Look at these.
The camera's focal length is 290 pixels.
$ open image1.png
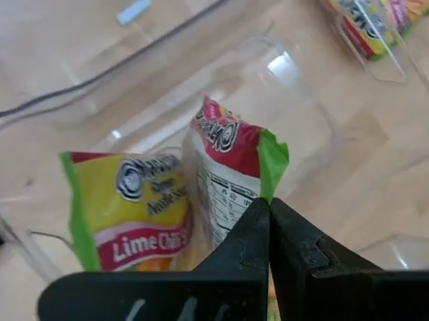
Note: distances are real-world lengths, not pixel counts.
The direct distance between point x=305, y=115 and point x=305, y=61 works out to 2.2 inches.
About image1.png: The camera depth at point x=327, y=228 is 11.2 inches.
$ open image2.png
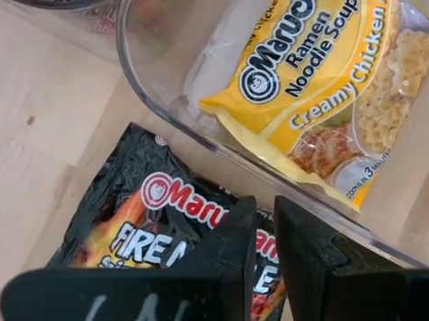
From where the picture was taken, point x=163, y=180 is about 7.1 inches away.
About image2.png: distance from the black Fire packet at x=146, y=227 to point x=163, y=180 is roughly 1.2 inches
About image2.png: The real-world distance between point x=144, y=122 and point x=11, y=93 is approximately 3.3 inches.
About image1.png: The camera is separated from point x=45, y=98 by 9.7 inches.
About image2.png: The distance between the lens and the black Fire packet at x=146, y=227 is 7.0 inches.
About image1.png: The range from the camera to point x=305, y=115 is 11.3 inches.
